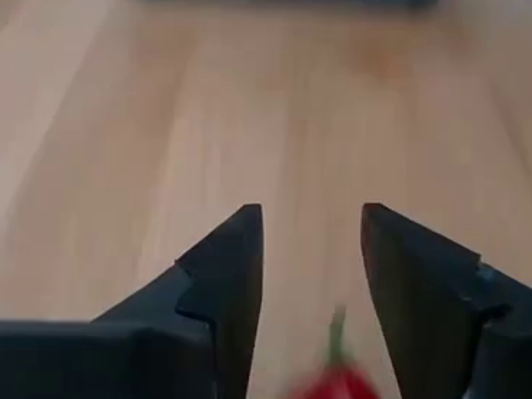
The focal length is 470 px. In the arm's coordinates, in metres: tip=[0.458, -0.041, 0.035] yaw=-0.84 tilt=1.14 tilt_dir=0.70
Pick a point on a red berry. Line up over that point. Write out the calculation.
Red berry: pixel (336, 382)
Where the gripper would land: (296, 310)
Error right in the picture ≈ 0.010 m
Error up in the picture ≈ -0.020 m
Picture right, in the arm's axes = (cos(yaw), sin(yaw)) = (cos(-0.84), sin(-0.84)) = (0.667, -0.745)
Picture up, in the arm's axes = (-sin(yaw), cos(yaw)) = (0.745, 0.667)
Move = error right × picture right + error up × picture up = 0.010 × (0.667, -0.745) + (-0.020) × (0.745, 0.667) = (-0.008, -0.021) m
Goal = tip + move = (0.458, -0.041) + (-0.008, -0.021) = (0.450, -0.062) m
Length of the move = √((-0.008)² + (-0.021)²) = 0.022 m
Lined up before the move (within 0.02 m)? 0.022 ≥ 0.02, so no
